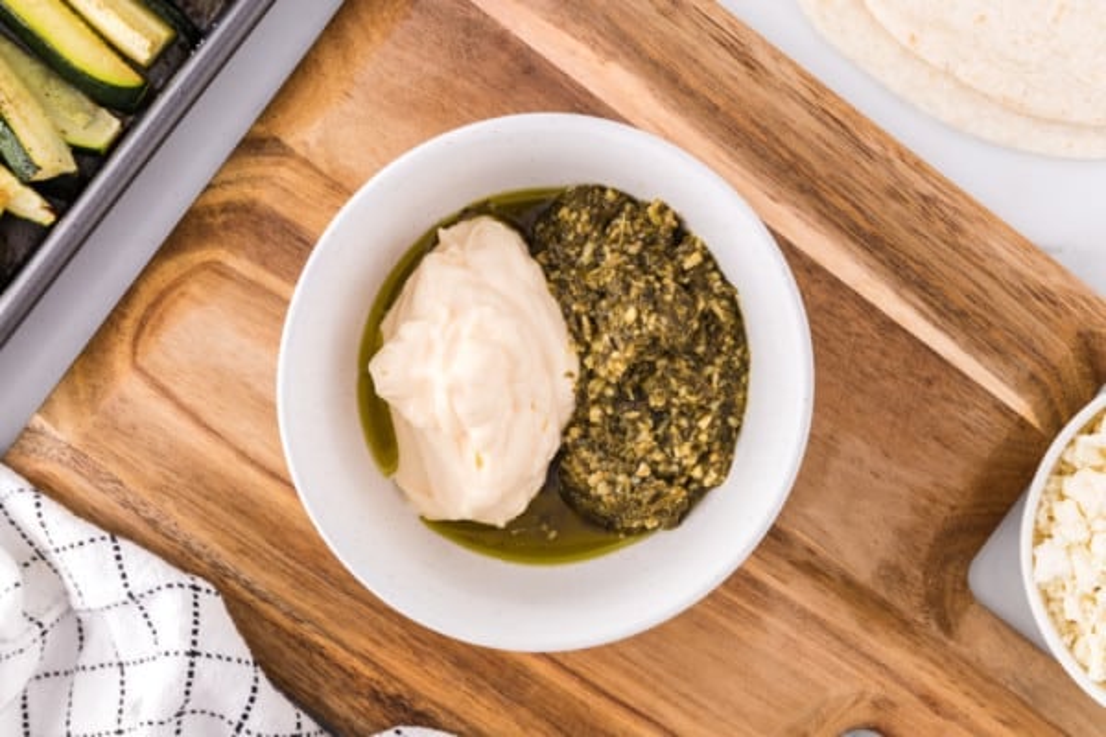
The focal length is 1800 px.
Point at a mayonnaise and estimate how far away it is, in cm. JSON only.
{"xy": [476, 376], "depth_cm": 50.6}
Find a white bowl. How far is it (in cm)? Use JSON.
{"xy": [384, 509], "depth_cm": 53.1}
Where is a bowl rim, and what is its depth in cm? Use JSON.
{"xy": [797, 419], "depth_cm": 50.6}
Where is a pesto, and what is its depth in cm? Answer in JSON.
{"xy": [642, 356], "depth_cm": 51.3}
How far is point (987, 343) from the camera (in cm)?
57.3
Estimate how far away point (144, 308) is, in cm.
57.0
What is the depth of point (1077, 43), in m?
0.600
